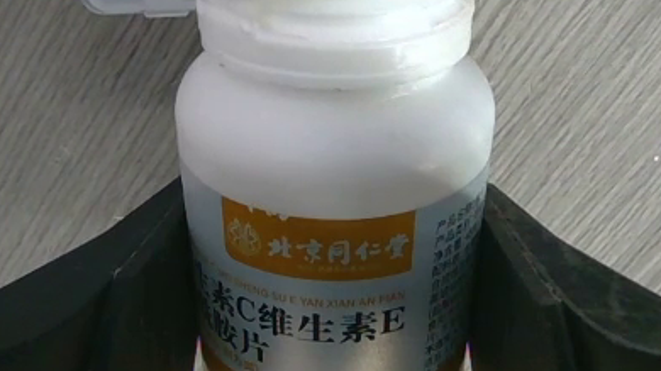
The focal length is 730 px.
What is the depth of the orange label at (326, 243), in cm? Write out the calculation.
Physical size ≈ 2.6 cm
Edge pixels: (225, 236), (412, 249)
Size in pixels = √((412 − 225)² + (249 − 236)²) = 187 px
Distance from the camera = focal length × physical size ÷ size in pixels = 730 × 2.6 ÷ 187 = 10.1 cm
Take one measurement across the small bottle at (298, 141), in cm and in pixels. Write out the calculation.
Physical size ≈ 4.5 cm
Edge pixels: (178, 141), (490, 141)
Size in pixels = 490 − 178 = 312 px
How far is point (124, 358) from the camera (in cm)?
9.0
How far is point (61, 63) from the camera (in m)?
0.159
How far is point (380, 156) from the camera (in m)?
0.095
